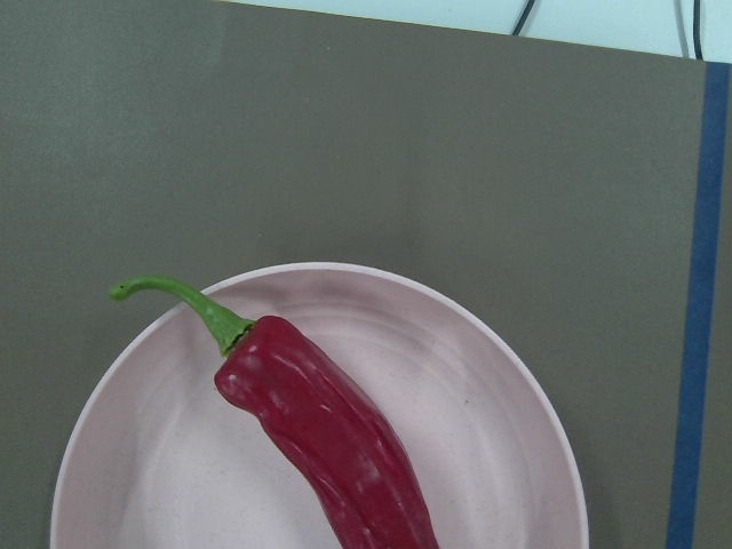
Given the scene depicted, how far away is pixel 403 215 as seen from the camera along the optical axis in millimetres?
242

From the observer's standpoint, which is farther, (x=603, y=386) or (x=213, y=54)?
(x=213, y=54)

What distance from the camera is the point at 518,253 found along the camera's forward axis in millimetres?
236

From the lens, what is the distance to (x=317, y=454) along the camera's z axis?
0.186 metres

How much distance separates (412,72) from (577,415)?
0.172m

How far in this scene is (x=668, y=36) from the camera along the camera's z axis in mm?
351

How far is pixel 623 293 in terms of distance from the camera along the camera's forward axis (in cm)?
23.0

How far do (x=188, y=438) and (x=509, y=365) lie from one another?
0.137 meters

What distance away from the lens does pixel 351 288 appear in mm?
218

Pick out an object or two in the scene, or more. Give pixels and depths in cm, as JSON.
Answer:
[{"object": "pink plate", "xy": [492, 459], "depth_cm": 21.6}, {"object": "dark red chili", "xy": [333, 447], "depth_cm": 18.7}]

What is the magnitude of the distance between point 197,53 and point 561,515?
0.261 meters

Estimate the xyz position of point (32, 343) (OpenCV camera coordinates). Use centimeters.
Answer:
(-15.4, 3.1, 24.5)

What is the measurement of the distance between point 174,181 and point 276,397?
0.125 m

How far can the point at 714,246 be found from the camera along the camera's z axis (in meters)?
0.230

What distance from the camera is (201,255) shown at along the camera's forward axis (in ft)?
0.806

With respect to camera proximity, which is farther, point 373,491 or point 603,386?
point 603,386

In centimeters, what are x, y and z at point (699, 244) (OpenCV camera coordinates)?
(14.5, -1.4, 23.1)

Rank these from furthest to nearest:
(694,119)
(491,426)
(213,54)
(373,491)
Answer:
(213,54), (694,119), (491,426), (373,491)
